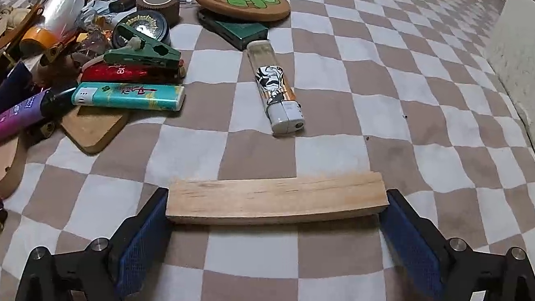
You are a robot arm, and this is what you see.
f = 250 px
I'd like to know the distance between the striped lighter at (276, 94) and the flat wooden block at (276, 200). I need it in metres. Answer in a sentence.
Measured in 3D, the distance from the striped lighter to the flat wooden block is 0.067 metres.
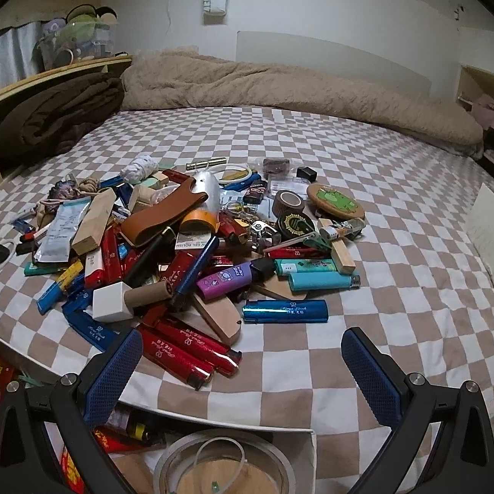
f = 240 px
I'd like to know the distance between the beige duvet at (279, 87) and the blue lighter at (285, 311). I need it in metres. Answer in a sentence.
Measured in 3D, the distance from the beige duvet to the blue lighter is 0.993 metres.
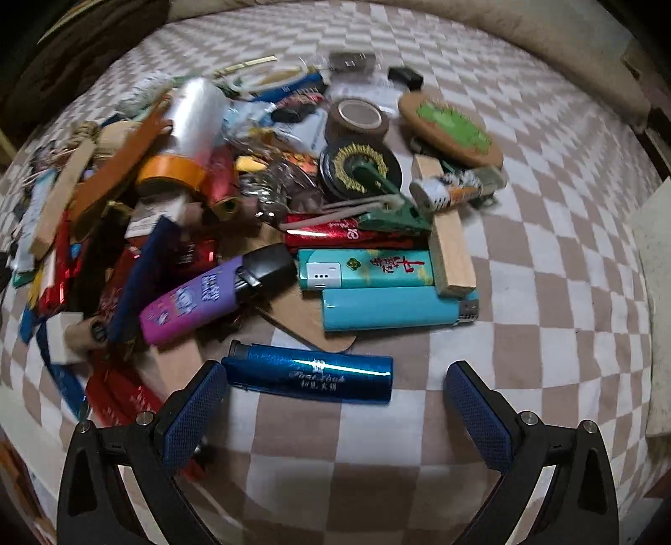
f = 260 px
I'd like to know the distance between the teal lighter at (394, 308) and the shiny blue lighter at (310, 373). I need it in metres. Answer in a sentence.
Measured in 3D, the distance from the teal lighter at (394, 308) to the shiny blue lighter at (310, 373) is 0.052 metres.
